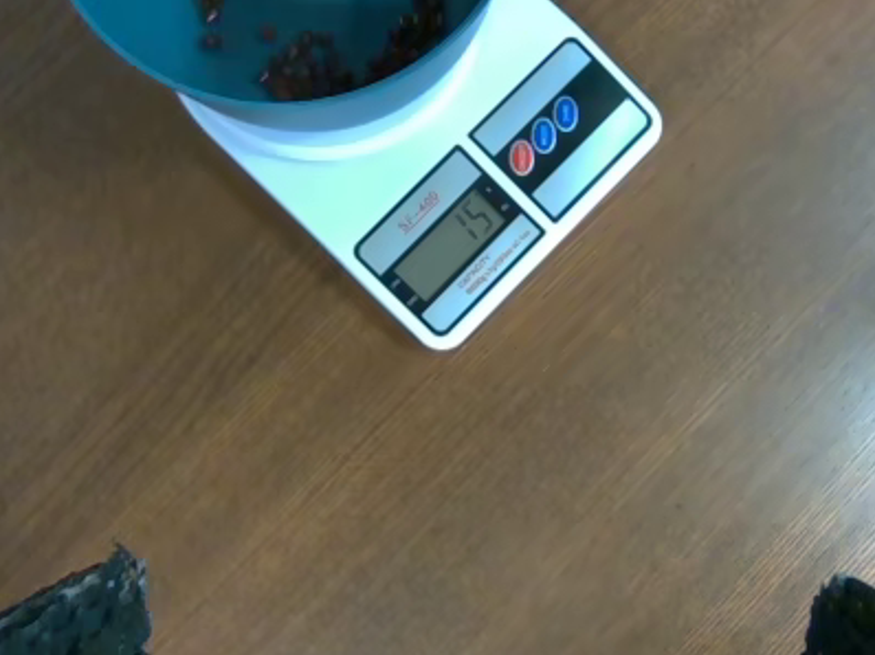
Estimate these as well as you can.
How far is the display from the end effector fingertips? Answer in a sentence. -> I'd put it at 24.2 cm.
